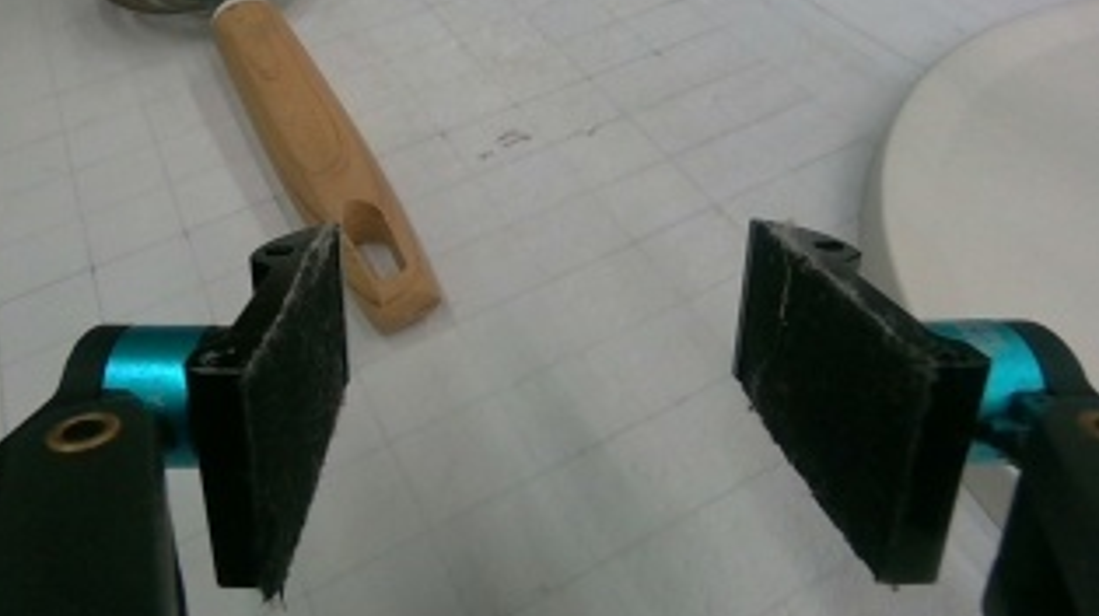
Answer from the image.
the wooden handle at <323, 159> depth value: 18.4cm.
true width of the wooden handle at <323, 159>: 2.1cm.
